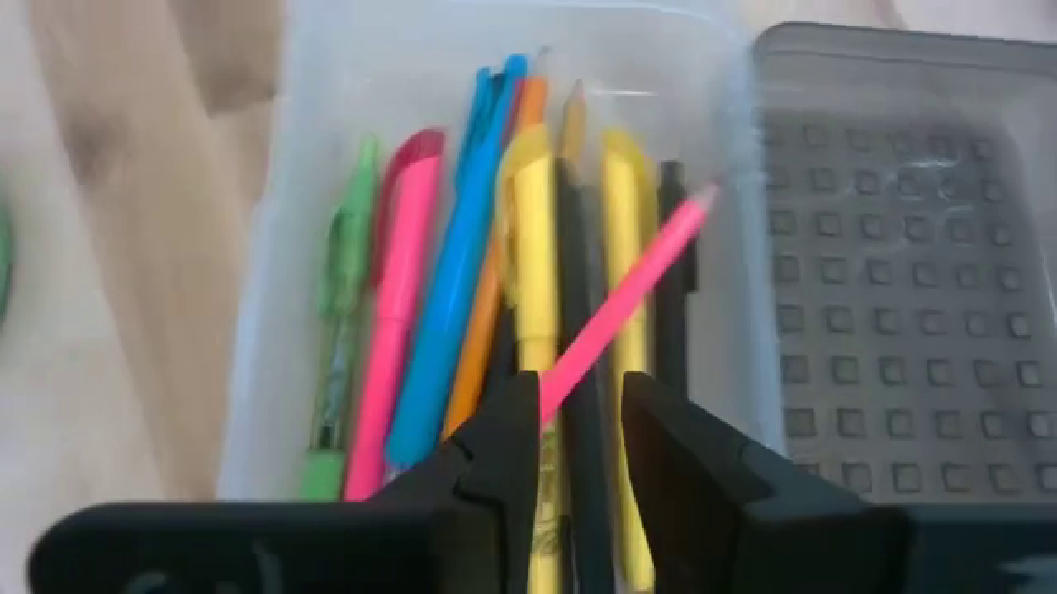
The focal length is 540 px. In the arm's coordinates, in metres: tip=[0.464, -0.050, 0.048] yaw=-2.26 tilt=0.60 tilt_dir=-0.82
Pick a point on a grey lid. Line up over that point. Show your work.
Grey lid: pixel (902, 282)
Going straight down, the gripper lands at: (559, 400)
Offset right in the picture ≈ 0.124 m
Offset up in the picture ≈ 0.043 m
Picture right, in the arm's axes = (cos(yaw), sin(yaw)) = (cos(-2.26), sin(-2.26)) = (-0.636, -0.772)
Picture up, in the arm's axes = (-sin(yaw), cos(yaw)) = (0.772, -0.636)
Move = offset right × picture right + offset up × picture up = 0.124 × (-0.636, -0.772) + 0.043 × (0.772, -0.636) = (-0.046, -0.123) m
Goal = tip + move = (0.464, -0.050) + (-0.046, -0.123) = (0.418, -0.173) m
Length of the move = √((-0.046)² + (-0.123)²) = 0.131 m
Lined up before moving (within 0.02 m)? 0.131 ≥ 0.02, so no
